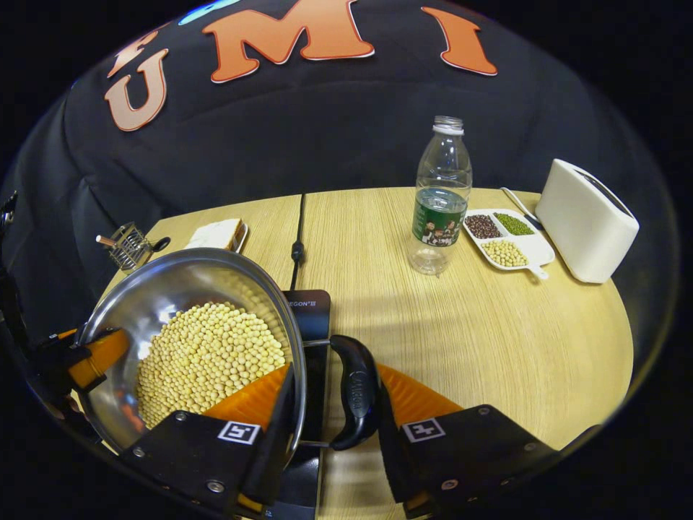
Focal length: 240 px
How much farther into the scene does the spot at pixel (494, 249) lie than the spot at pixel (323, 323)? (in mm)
Depth-wise, the spot at pixel (494, 249) exceeds the spot at pixel (323, 323) by 85 millimeters.

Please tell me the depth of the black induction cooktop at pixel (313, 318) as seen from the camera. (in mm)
The picture puts the black induction cooktop at pixel (313, 318) at a depth of 223 millimeters.

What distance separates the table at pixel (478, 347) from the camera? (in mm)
The range from the camera to the table at pixel (478, 347) is 219 millimeters.

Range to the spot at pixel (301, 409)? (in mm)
From the lens, the spot at pixel (301, 409) is about 83 millimeters away.

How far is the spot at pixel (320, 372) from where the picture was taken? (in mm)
In camera coordinates, the spot at pixel (320, 372) has a depth of 161 millimeters.

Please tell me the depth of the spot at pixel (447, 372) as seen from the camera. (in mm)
The spot at pixel (447, 372) appears at a camera distance of 204 millimeters.

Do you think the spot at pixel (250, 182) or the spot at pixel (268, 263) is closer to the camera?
Comparing the spot at pixel (250, 182) and the spot at pixel (268, 263), the smaller distance from the camera belongs to the spot at pixel (268, 263).

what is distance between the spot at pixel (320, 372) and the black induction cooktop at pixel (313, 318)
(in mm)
The spot at pixel (320, 372) and the black induction cooktop at pixel (313, 318) sit about 72 millimeters from each other.

